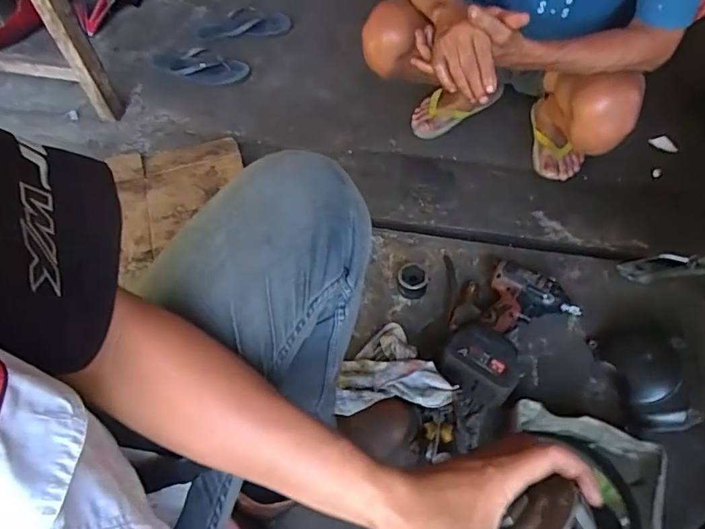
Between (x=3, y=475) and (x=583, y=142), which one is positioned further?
(x=583, y=142)

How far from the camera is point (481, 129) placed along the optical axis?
4.039 ft

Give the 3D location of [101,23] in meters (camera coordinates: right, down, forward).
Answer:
(-0.869, -0.834, 1.742)

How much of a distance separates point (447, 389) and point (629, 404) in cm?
27.4

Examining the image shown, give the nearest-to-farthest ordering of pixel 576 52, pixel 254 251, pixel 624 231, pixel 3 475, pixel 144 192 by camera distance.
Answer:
pixel 3 475
pixel 254 251
pixel 576 52
pixel 624 231
pixel 144 192

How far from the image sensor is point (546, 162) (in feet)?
3.697

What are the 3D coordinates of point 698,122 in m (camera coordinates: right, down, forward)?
(0.818, -0.336, 1.187)

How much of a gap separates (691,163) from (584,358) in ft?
2.185

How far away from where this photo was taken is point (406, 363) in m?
0.770

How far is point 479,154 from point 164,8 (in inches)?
50.01

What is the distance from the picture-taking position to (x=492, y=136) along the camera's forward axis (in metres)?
1.207

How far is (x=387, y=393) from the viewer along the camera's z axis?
75.2cm

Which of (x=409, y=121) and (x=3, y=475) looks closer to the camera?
(x=3, y=475)

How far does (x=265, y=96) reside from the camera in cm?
143.1

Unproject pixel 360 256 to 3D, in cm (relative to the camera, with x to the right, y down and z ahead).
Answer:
(0.8, -0.7, 46.5)

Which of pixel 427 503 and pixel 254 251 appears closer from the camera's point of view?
pixel 427 503

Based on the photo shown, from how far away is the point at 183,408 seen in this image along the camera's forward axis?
14.09 inches

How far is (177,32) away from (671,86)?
4.732 feet

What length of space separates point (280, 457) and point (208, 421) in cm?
5.7

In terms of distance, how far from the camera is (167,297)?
1.422 ft

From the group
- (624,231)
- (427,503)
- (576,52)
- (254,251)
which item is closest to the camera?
(427,503)

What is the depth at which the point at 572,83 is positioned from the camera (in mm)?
840

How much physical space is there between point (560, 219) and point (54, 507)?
0.966 m
